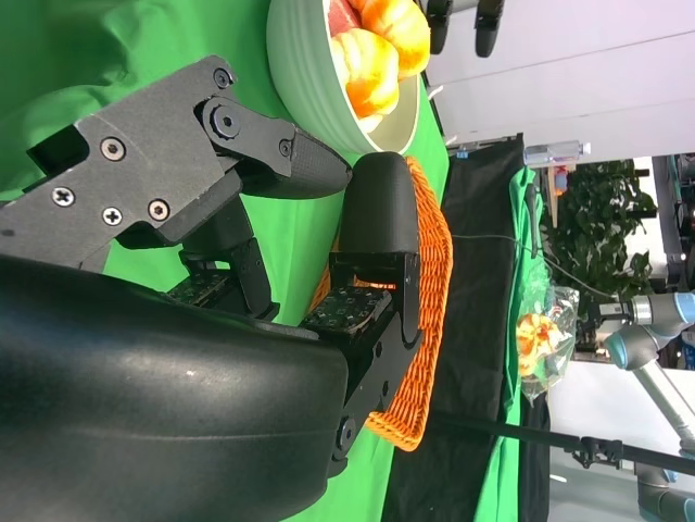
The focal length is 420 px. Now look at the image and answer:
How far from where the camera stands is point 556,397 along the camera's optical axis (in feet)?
5.58

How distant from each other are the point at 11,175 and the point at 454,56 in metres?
2.39

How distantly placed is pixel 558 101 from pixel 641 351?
1.52 m

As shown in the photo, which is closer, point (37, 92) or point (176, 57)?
point (37, 92)

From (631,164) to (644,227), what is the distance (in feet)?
2.08

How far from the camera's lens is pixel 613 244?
3925 mm

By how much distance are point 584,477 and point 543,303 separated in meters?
0.72

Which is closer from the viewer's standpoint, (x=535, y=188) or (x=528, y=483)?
(x=528, y=483)

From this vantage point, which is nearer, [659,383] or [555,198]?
[659,383]

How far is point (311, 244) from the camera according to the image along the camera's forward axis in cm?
44.0

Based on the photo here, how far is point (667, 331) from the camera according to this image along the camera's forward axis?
1.05 m

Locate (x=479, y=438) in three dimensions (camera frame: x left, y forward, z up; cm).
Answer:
(-24.2, 81.4, -34.7)

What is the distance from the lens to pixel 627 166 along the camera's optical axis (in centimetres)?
406.4

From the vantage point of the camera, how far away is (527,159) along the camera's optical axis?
122.7 centimetres

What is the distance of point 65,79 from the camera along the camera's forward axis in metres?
0.24

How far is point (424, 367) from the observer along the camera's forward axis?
0.51 meters

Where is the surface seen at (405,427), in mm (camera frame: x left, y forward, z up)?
(-54, 448, -179)
